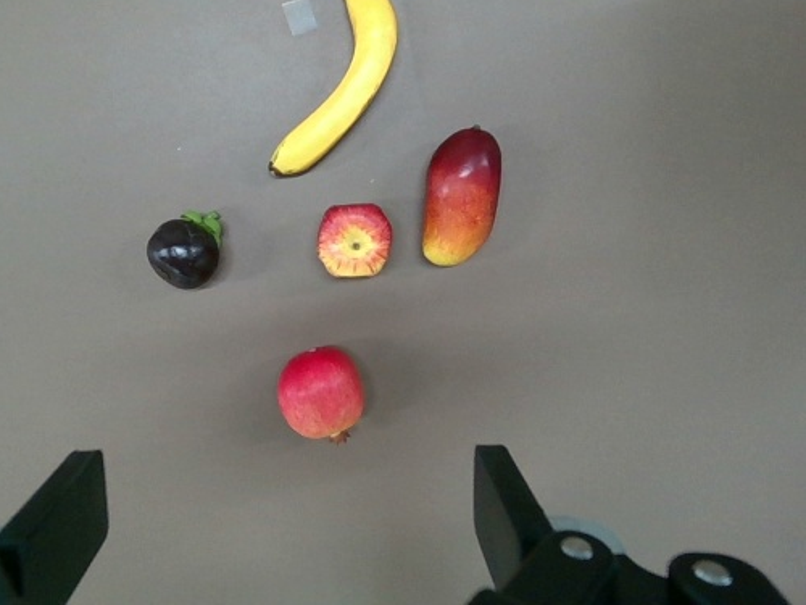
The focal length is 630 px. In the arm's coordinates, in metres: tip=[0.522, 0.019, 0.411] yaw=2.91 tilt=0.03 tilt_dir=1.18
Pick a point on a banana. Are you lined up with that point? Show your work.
Banana: pixel (316, 136)
Spot straight below the gripper: (324, 247)
Error right in the image ≈ -0.005 m
Error up in the image ≈ 0.093 m
Image right, in the arm's axes = (cos(yaw), sin(yaw)) = (cos(2.91), sin(2.91)) = (-0.973, 0.230)
Image up, in the arm's axes = (-sin(yaw), cos(yaw)) = (-0.230, -0.973)
Move = error right * image right + error up * image up = -0.005 * (-0.973, 0.230) + 0.093 * (-0.230, -0.973) = (-0.017, -0.092) m
New position = tip + move = (0.522, 0.019) + (-0.017, -0.092) = (0.505, -0.073) m
Distance to move = sqrt((-0.017)^2 + (-0.092)^2) = 0.094 m
Lined up (within 0.02 m)? 0.094 >= 0.02, so no
